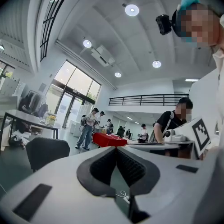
lens-to-spot at pixel x=158, y=63 distance:
2.98 meters
dist the spot at pixel x=83, y=97 to the spot at pixel x=144, y=95:
4.54 meters
the spot at pixel x=83, y=97 distance to camera:
5.02 meters
the spot at pixel x=143, y=108 z distance from camera:
4.26 meters
distance to the spot at pixel x=105, y=102 minus distance to the spot at pixel x=53, y=135:
4.89 meters
the spot at pixel x=100, y=70 camera depth:
5.28 meters
the spot at pixel x=144, y=95 distance to camera:
4.50 meters
the spot at pixel x=143, y=108–the spot at pixel x=100, y=70 distance:
4.63 meters
